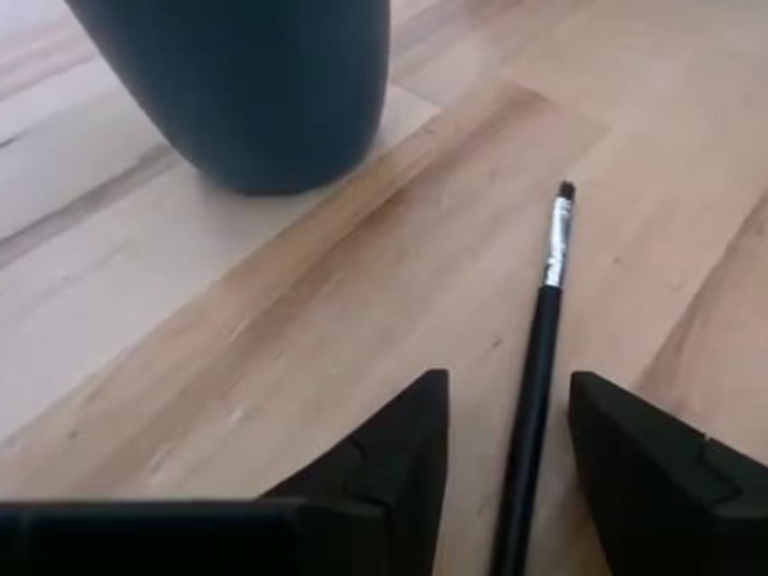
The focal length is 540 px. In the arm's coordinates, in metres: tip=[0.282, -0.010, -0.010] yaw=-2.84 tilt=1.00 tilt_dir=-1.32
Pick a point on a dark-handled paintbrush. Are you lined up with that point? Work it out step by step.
Dark-handled paintbrush: pixel (535, 349)
Going straight down, the gripper lands at: (512, 402)
Offset right in the image ≈ 0.006 m
Offset up in the image ≈ 0.012 m
Image right, in the arm's axes = (cos(yaw), sin(yaw)) = (cos(-2.84), sin(-2.84)) = (-0.955, -0.297)
Image up, in the arm's axes = (-sin(yaw), cos(yaw)) = (0.297, -0.955)
Move = offset right * image right + offset up * image up = 0.006 * (-0.955, -0.297) + 0.012 * (0.297, -0.955) = (-0.002, -0.013) m
New position = tip + move = (0.282, -0.010) + (-0.002, -0.013) = (0.280, -0.023) m
Distance to move = sqrt((-0.002)^2 + (-0.013)^2) = 0.013 m
Lined up (within 0.02 m)? 0.013 < 0.02, so yes
